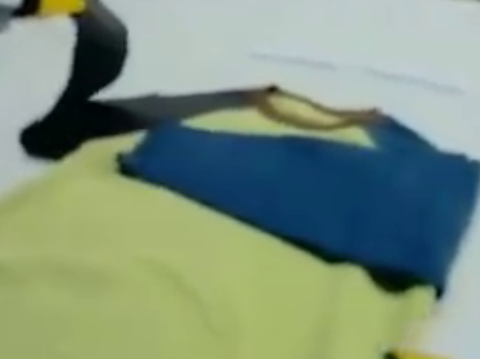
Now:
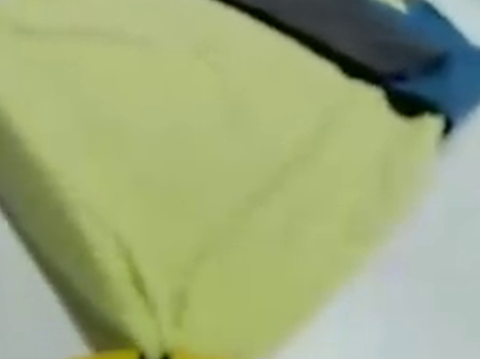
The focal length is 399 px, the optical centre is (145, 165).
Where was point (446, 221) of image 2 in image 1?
out of view
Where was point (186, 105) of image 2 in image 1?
out of view
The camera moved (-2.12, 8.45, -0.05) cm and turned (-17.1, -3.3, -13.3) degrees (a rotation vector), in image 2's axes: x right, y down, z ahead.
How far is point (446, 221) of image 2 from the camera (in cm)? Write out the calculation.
In image 1: out of view, so can't triangulate
Depth by eye ~ 14.6 cm
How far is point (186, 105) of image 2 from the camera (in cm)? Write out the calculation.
In image 1: out of view, so can't triangulate
Depth by eye ~ 20.1 cm
